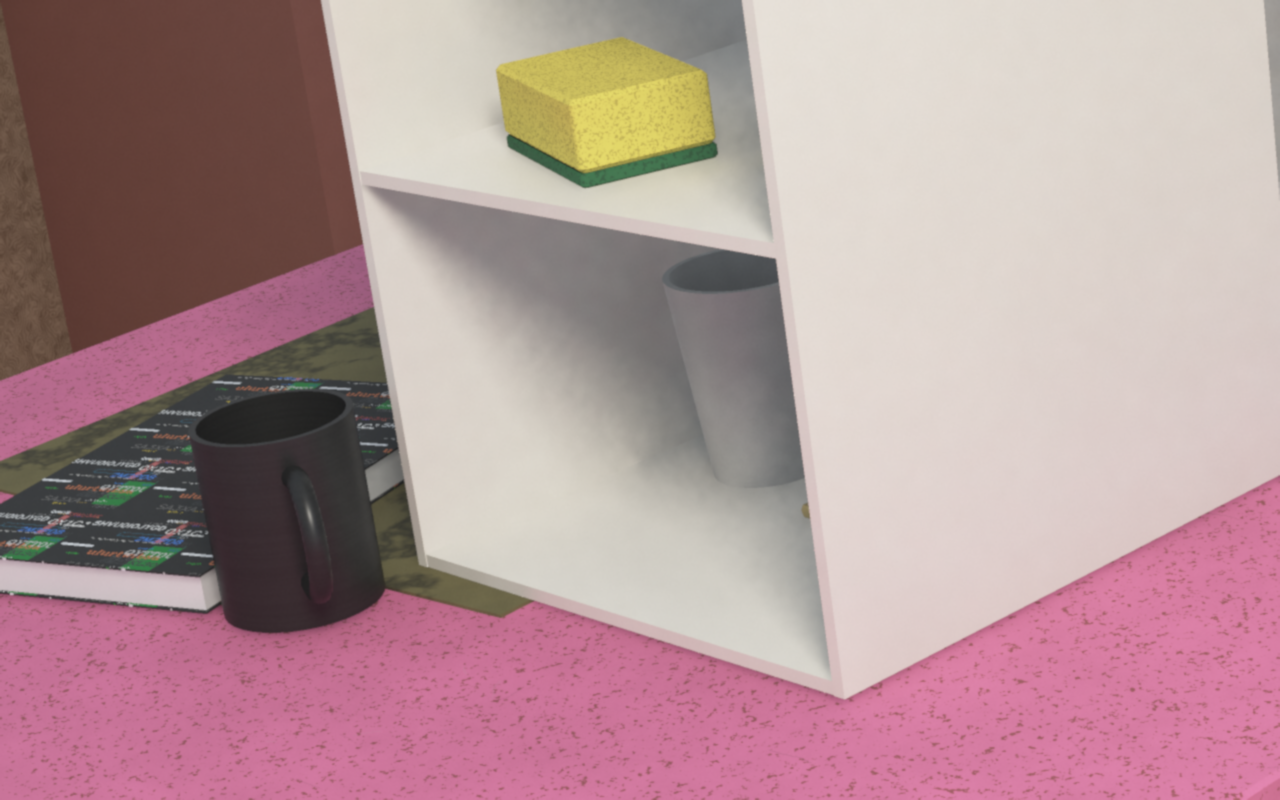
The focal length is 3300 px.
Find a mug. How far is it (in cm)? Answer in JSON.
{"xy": [287, 510], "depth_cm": 137.9}
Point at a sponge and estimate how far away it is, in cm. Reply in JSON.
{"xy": [607, 111], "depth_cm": 130.4}
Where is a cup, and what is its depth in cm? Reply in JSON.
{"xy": [738, 365], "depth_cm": 144.0}
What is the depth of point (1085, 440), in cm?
132.1
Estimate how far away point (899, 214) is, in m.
1.23
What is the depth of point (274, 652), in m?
1.38
